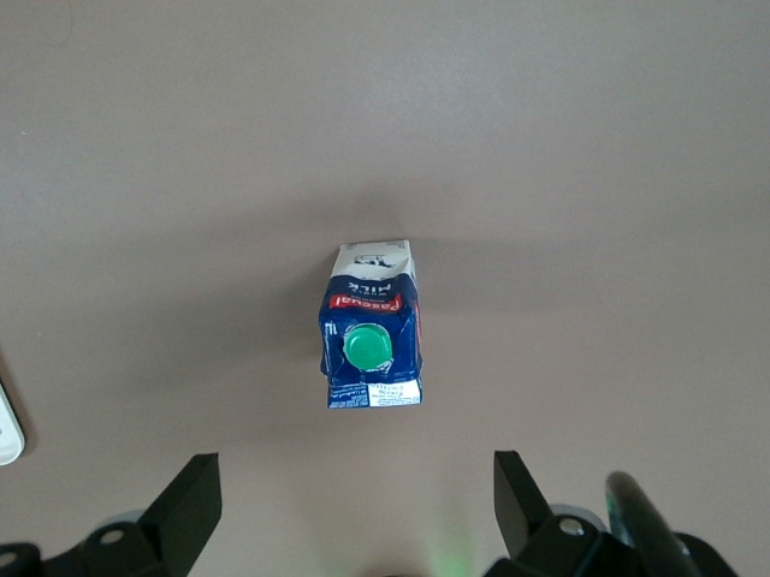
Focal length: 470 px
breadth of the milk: 70 millimetres
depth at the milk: 319 millimetres
